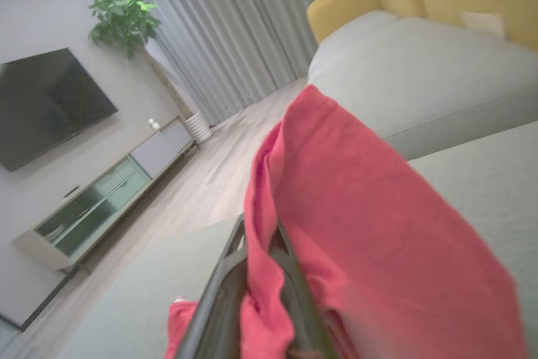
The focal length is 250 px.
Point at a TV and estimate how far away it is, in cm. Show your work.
Location: (22, 105)
Edges: (2, 64), (51, 148)
Apparent size = √((51 − 2)² + (148 − 64)²) = 97 px
Physical size ≈ 75.2 cm
Distance from the camera = focal length × physical size ÷ apparent size = 250 × 75.2 ÷ 97 = 193.8 cm
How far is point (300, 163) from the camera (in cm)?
12.4
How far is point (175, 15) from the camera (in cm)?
331.7
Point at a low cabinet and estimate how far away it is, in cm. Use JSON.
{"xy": [101, 209], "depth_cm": 200.7}
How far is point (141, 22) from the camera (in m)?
2.713
